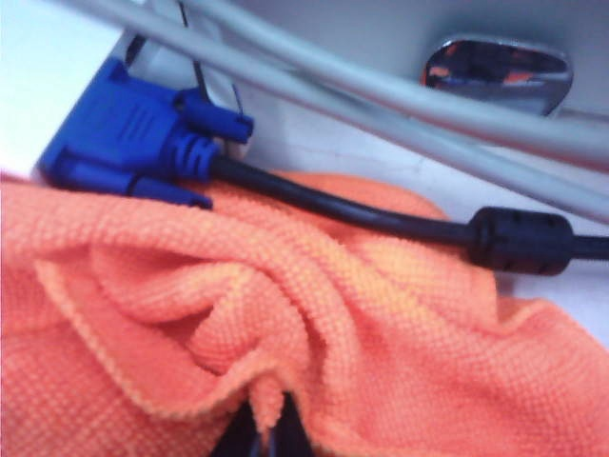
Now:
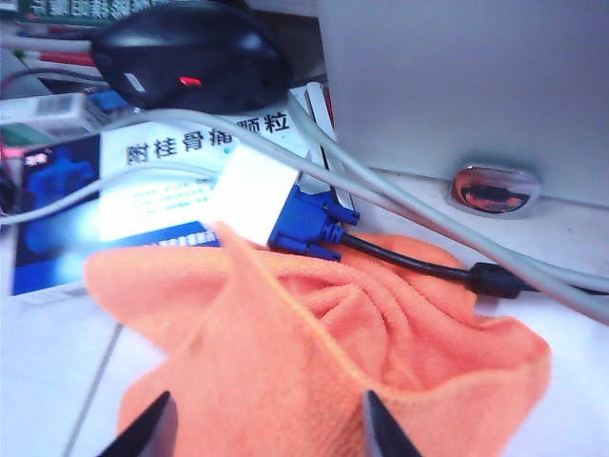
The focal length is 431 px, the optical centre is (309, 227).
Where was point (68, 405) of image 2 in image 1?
out of view
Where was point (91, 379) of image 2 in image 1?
out of view
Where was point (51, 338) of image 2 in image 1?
out of view
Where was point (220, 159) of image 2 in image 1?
out of view
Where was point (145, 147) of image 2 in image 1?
out of view
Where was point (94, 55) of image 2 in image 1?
out of view
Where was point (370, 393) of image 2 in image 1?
on the gripper
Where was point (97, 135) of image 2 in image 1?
out of view
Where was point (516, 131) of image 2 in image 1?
out of view
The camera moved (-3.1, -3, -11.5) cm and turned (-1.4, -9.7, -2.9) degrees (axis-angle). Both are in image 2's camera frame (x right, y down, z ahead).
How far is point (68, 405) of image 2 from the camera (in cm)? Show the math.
Match in image 1: out of view, so can't triangulate
Depth: about 23.4 cm
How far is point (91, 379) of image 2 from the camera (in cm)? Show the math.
Match in image 1: out of view, so can't triangulate
Depth: about 23.7 cm
